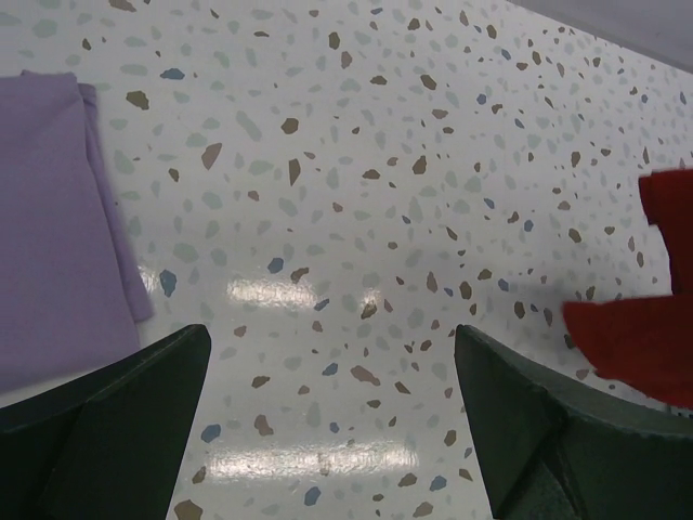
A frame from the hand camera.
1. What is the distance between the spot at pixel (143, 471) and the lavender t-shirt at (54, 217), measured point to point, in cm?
26.8
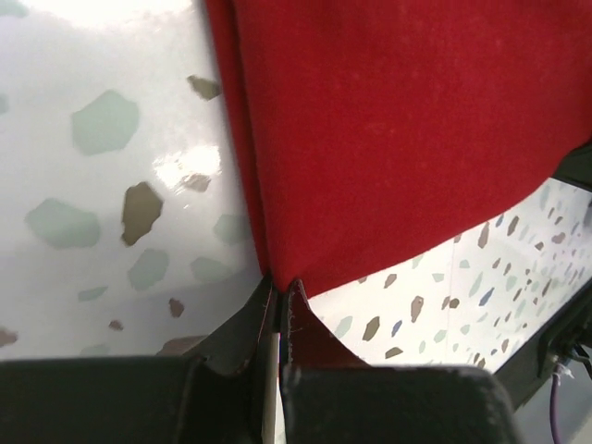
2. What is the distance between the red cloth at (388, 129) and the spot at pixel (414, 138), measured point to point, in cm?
1.8
